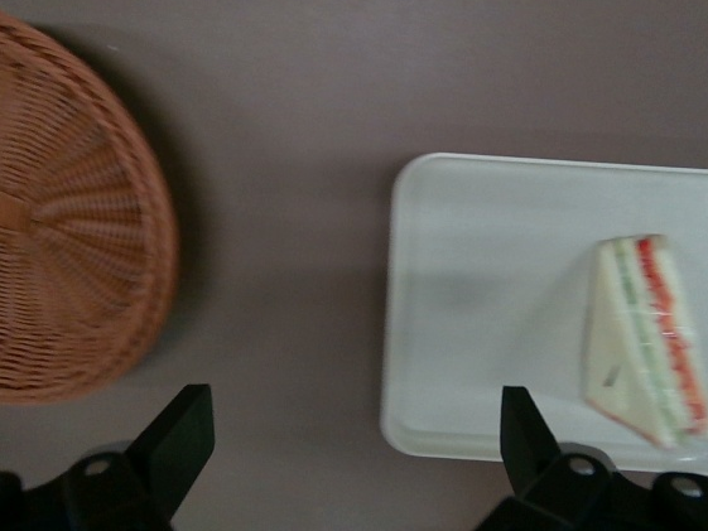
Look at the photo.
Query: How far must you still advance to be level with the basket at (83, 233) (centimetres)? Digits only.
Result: 22.2
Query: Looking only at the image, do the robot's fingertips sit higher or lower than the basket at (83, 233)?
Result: lower
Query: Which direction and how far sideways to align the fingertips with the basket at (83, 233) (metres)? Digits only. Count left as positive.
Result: 0.231
